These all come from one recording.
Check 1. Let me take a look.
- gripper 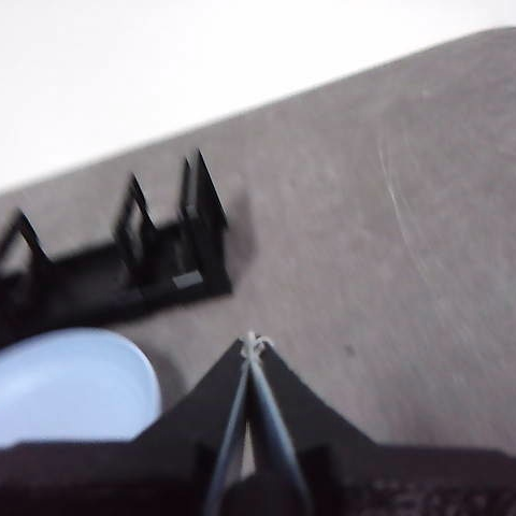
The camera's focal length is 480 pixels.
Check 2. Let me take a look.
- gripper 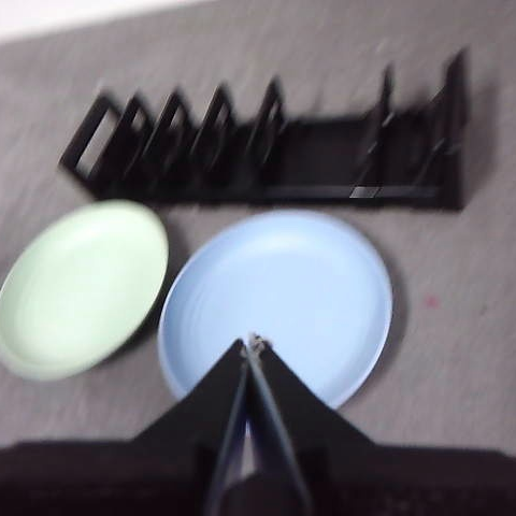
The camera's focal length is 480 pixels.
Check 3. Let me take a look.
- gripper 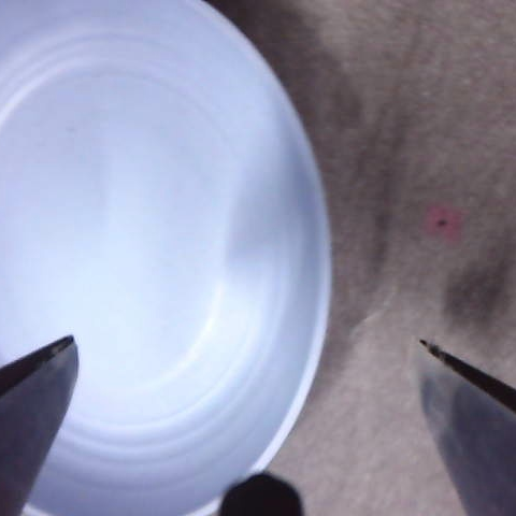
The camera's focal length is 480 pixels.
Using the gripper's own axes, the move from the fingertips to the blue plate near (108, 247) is 6.0 centimetres left, 0.4 centimetres up and 7.2 centimetres forward.
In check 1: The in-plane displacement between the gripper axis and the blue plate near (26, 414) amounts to 15.8 centimetres left and 15.3 centimetres down.
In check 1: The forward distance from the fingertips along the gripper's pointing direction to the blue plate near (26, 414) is 16.1 centimetres.
